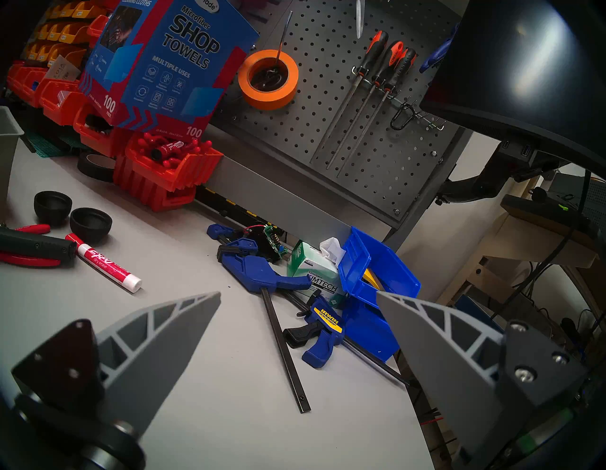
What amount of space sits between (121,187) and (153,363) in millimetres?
528

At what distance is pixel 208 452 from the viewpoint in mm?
153

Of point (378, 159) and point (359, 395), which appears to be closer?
point (359, 395)

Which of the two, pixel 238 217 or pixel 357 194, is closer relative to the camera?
pixel 357 194

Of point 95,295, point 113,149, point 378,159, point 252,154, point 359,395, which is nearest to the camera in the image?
point 95,295

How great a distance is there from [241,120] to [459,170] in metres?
0.570

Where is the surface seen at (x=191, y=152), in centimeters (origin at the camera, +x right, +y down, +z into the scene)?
(-17.9, -13.5, 36.7)

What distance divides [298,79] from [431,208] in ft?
1.634

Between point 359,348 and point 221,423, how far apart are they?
0.255 m

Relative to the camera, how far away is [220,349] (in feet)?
0.843

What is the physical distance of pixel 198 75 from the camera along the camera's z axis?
336mm

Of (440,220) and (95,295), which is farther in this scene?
(440,220)

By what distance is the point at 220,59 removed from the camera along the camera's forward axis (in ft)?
1.132

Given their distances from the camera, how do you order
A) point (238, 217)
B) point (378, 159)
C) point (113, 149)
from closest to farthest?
point (113, 149)
point (378, 159)
point (238, 217)

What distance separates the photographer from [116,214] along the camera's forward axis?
0.367 meters

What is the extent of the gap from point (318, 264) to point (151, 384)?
398 mm

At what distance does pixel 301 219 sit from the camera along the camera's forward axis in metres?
0.508

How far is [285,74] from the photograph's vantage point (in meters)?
0.423

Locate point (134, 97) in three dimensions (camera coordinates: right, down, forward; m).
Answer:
(-0.229, -0.189, 0.277)

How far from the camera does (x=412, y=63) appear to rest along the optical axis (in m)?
0.419

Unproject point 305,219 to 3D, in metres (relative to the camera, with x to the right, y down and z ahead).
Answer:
(0.013, -0.030, 0.506)

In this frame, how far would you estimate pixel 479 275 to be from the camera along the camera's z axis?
61.7 cm

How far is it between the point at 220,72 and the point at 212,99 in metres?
0.050
